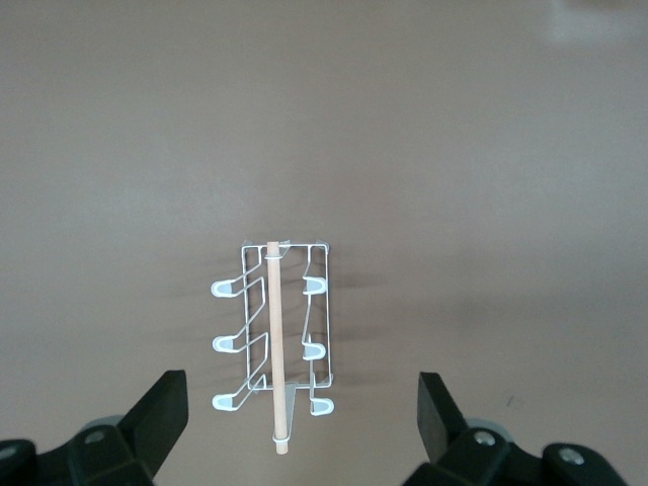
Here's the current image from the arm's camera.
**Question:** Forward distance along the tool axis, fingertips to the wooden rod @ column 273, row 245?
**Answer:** About 282 mm, forward only.

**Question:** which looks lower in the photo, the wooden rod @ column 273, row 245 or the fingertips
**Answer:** In the photo, the fingertips appear lower than the wooden rod @ column 273, row 245.

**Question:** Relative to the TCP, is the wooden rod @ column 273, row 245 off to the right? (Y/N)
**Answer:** N

